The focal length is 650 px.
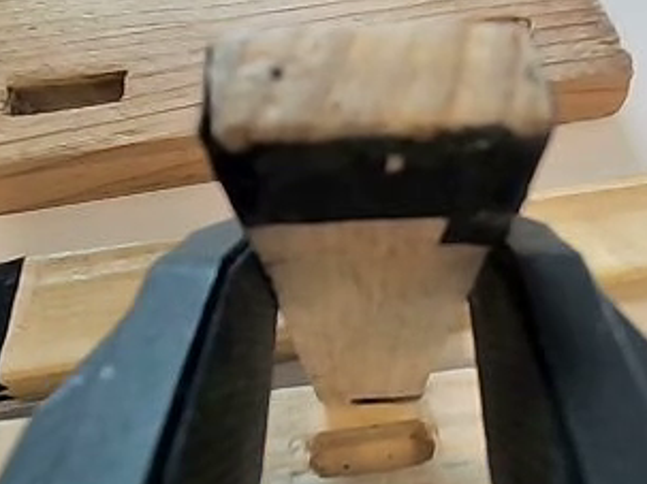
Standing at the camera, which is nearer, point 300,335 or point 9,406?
point 300,335

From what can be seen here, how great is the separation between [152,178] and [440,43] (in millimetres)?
154

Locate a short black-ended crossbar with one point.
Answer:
(370, 192)

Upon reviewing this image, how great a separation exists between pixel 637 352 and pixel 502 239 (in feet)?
0.059

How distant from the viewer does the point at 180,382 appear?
0.067 metres

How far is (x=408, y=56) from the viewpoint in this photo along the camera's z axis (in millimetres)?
61

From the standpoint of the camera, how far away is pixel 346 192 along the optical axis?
0.216 ft

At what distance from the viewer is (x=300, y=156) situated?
0.204 ft

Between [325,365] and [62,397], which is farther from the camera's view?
[325,365]

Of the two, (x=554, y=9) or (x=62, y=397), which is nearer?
(x=62, y=397)

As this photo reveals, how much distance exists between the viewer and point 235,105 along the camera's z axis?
0.201ft

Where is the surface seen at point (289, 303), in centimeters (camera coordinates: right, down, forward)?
(-0.4, 0.8, 8.7)

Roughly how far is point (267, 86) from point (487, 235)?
29 mm

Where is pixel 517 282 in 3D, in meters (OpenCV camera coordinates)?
(0.022, 0.005, 0.073)

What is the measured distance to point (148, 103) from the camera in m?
0.196

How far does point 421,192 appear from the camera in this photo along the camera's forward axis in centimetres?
6.5

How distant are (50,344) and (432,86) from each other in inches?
5.29

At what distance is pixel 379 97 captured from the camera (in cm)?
6.0
